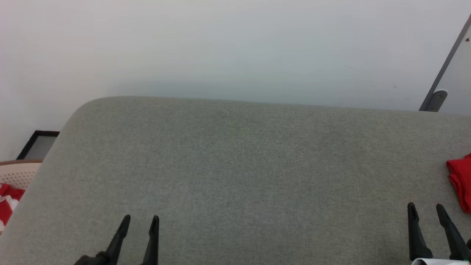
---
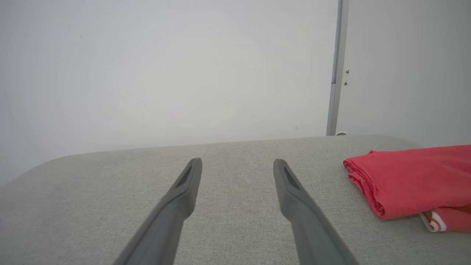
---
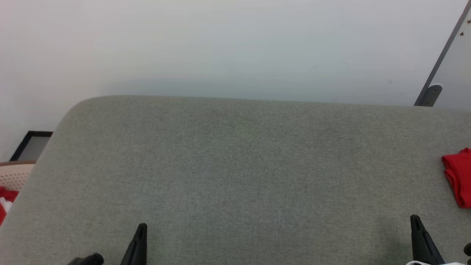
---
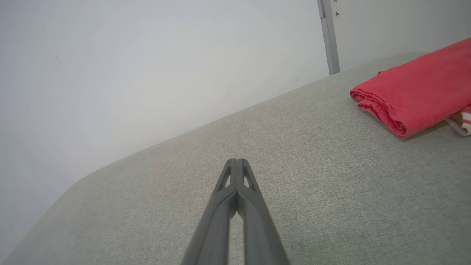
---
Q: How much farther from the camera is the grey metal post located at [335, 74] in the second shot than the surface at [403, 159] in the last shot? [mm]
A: 392 mm
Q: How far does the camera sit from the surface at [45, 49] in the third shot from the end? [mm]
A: 557 mm
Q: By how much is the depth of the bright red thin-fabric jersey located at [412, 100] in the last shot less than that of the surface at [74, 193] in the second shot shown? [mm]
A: 154 mm
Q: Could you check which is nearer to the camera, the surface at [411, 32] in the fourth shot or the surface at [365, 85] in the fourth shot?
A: the surface at [365, 85] in the fourth shot
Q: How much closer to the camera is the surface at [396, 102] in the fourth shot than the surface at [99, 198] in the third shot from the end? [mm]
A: 117 mm
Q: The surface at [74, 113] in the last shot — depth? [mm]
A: 590 mm
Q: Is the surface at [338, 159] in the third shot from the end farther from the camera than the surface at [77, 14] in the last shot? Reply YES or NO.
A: NO
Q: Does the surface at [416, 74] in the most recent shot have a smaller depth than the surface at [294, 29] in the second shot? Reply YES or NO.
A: YES
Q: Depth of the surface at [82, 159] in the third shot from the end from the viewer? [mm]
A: 519 mm
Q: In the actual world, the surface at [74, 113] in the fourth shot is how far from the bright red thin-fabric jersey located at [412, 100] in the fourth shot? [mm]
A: 832 mm
